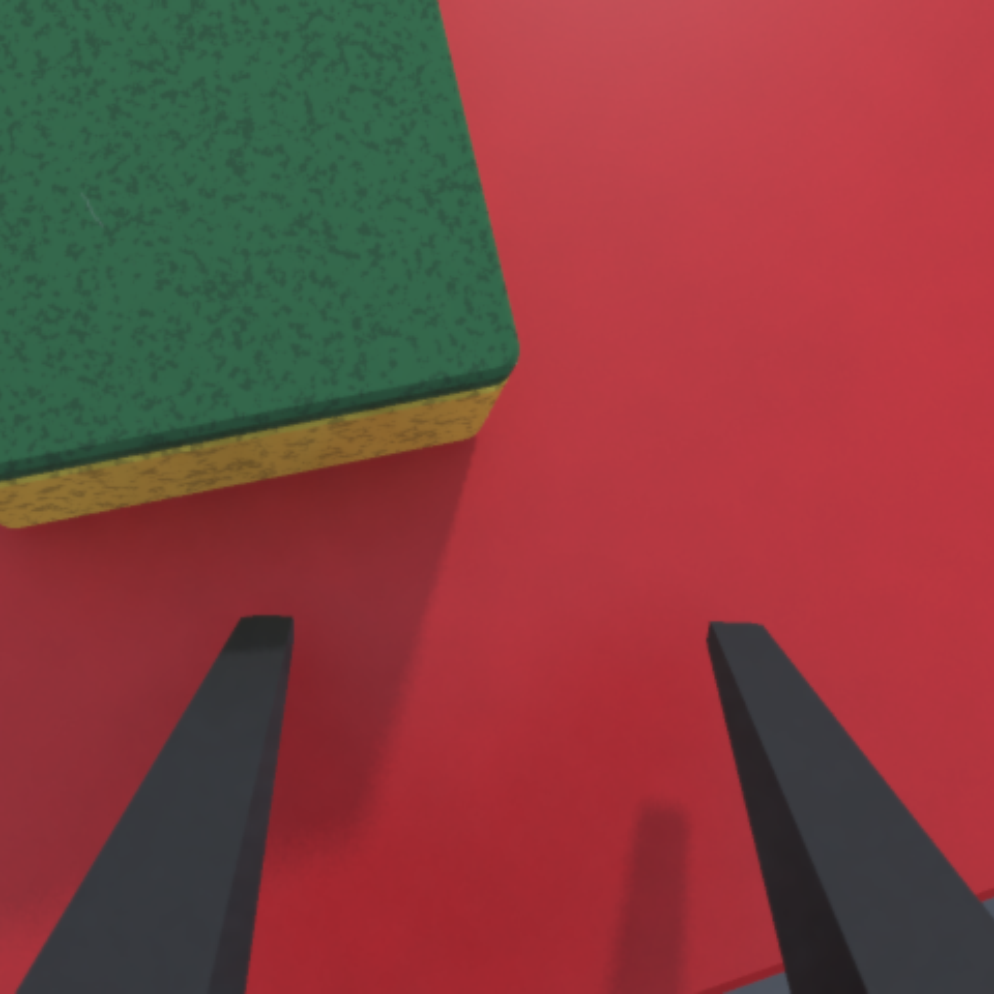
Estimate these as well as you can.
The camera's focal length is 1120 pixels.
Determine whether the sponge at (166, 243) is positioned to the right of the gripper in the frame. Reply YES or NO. NO
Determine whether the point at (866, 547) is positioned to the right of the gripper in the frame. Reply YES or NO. YES
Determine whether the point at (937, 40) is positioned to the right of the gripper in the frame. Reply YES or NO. YES
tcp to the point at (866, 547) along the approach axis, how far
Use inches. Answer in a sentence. For the fingertips to be even with the point at (866, 547), the arm must advance 0.9 in.
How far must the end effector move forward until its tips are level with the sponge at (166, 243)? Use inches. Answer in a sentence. Only counting the approach direction, the sponge at (166, 243) is forward of the fingertip plane by 0.3 in.
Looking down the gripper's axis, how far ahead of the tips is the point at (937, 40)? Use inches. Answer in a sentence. The approach-axis offset between the TCP and the point at (937, 40) is 3.2 in.
